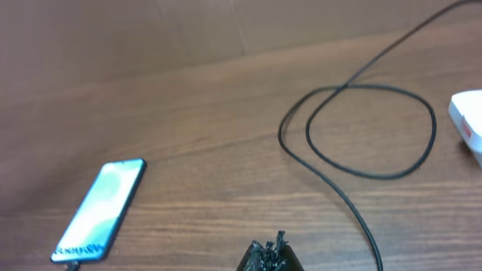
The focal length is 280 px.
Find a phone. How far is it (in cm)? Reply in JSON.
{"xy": [90, 234], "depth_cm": 35.9}
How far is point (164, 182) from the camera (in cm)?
40.8
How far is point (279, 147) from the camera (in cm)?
40.9
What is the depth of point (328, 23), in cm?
56.8
